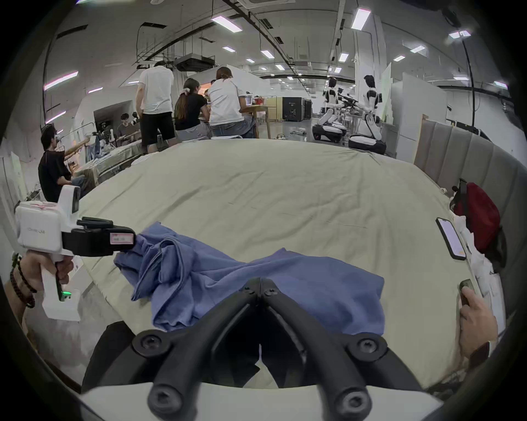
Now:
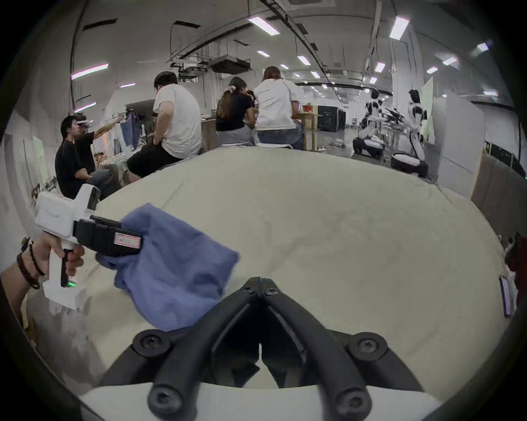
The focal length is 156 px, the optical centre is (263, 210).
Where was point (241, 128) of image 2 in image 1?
[198, 125]
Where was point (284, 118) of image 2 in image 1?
[232, 112]
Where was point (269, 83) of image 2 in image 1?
[219, 83]
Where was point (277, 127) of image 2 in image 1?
[227, 121]
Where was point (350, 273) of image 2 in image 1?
[225, 200]
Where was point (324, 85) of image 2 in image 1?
[289, 77]
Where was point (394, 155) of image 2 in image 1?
[350, 137]
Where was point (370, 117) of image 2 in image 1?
[327, 104]
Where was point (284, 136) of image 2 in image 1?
[232, 129]
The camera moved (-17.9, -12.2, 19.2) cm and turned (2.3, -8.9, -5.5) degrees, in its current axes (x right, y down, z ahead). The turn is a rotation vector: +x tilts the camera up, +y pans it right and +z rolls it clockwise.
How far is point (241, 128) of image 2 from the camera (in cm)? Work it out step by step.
Same point in image 1: (198, 125)
Lens distortion: too large to triangulate
Estimated depth ≈ 139.0 cm
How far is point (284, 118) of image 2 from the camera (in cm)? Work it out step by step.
Same point in image 1: (232, 112)
Lens distortion: too large to triangulate
Estimated depth ≈ 114.9 cm
